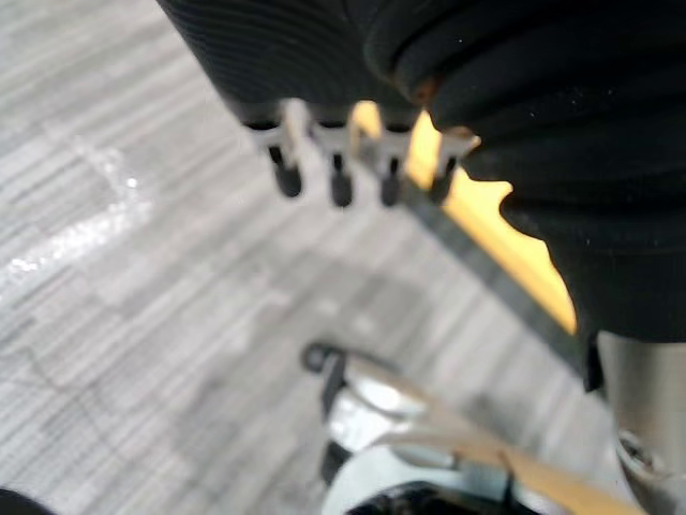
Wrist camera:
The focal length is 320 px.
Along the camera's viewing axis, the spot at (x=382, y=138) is 4.5 in out.
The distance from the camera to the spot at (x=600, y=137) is 2.7 in.
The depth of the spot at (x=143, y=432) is 18.9 in.
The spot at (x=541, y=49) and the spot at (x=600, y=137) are 0.9 in apart.
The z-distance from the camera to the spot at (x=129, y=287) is 20.9 in.
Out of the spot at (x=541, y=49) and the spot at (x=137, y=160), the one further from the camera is the spot at (x=137, y=160).
